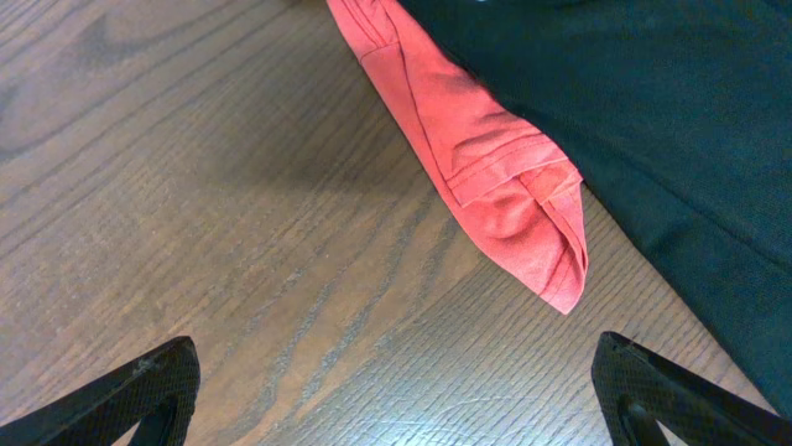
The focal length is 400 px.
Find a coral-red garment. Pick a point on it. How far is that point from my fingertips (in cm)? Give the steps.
Where the fingertips would meet: pixel (391, 369), depth ≈ 9.5 cm
Coral-red garment: pixel (501, 172), depth ≈ 21.3 cm
Ahead = object depth - fingertip depth = 21.3 - 9.5 = 11.8 cm
Right of the fingertips ≈ 5.8 cm
Down from the fingertips ≈ -6.1 cm
Straight-line distance = √(ahead² + right² + down²) = √(11.8² + 5.8² + (-6.1)²) = 14.5 cm
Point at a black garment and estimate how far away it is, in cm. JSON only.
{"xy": [650, 79], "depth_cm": 22.6}
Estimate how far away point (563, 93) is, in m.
0.22
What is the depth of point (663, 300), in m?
0.22
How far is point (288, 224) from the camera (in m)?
0.24
